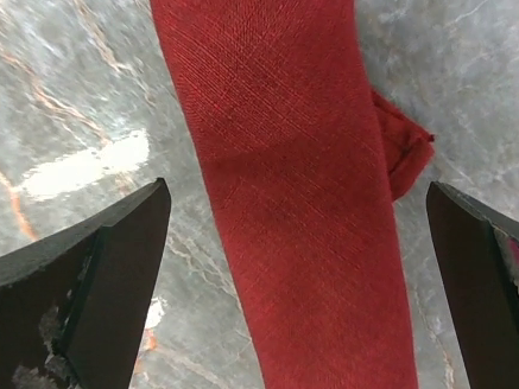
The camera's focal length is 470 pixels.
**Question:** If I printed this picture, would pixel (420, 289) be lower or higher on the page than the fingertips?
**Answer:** lower

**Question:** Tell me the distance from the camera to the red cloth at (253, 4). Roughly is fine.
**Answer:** approx. 14 cm

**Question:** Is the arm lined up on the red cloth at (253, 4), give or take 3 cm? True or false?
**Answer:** false

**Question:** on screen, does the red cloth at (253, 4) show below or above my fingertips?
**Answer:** above

